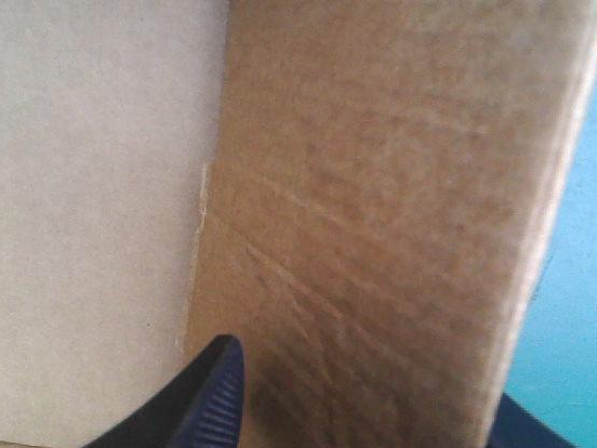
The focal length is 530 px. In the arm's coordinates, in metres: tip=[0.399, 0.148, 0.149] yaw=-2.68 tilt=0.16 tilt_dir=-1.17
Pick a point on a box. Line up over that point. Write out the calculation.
Box: at (393, 162)
Where the gripper would land: (332, 375)
Error right in the picture ≈ 0.009 m
Error up in the picture ≈ 0.050 m
Picture right, in the arm's axes = (cos(yaw), sin(yaw)) = (cos(-2.68), sin(-2.68)) = (-0.895, -0.445)
Picture up, in the arm's axes = (-sin(yaw), cos(yaw)) = (0.445, -0.895)
Move = error right × picture right + error up × picture up = 0.009 × (-0.895, -0.445) + 0.050 × (0.445, -0.895) = (0.014, -0.049) m
Target = tip + move = (0.399, 0.148) + (0.014, -0.049) = (0.413, 0.099) m
Length of the move = √(0.014² + (-0.049)²) = 0.051 m
Lined up before the move (within 0.02 m)? 0.051 ≥ 0.02, so no
